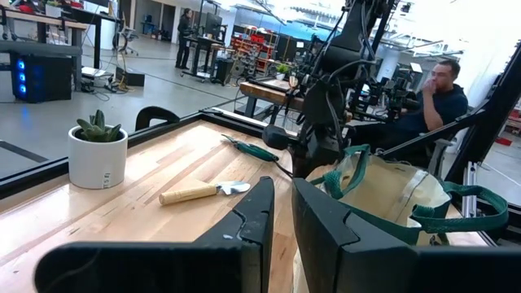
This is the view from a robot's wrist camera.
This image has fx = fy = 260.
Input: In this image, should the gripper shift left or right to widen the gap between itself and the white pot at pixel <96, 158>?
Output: Right
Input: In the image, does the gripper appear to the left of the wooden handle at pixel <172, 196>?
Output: No
